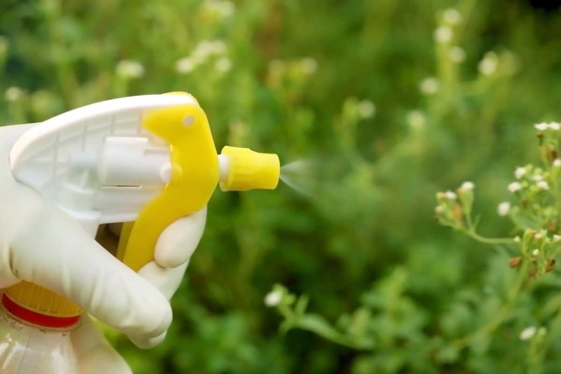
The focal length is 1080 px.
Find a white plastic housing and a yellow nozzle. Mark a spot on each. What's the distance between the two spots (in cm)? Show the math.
White plastic housing: pixel (97, 159), depth ≈ 47.8 cm
Yellow nozzle: pixel (248, 170), depth ≈ 50.6 cm
Offset in the image plane ≈ 6.6 cm
Depth offset = 50.6 - 47.8 = 2.8 cm
Total distance = √(offset in the image plane² + depth offset²) = √(6.6² + 2.8²) = 7.2 cm
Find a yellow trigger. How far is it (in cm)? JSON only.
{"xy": [181, 183], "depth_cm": 49.1}
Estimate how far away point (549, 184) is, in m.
0.59
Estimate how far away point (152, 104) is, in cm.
47.8
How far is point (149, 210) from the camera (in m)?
0.50
